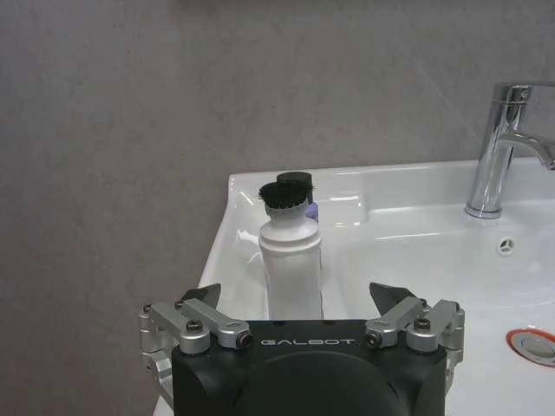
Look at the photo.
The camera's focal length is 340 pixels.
Which of the spot at pixel 477,145 or the spot at pixel 334,239 is the shorter distance from the camera? spot at pixel 334,239
Camera-to-spot at pixel 397,155 range (millimeters)? 567
what is distance of the spot at pixel 60,88 to the camera
In millimeters, please. 515
Estimate how far from the lens the spot at pixel 431,235 is. In millimeters, please. 488
Are the camera and the spot at pixel 470,24 less than 940 millimetres apart? Yes or no? Yes.
Let me know the depth of the spot at pixel 112,98. In millimeters, please. 522
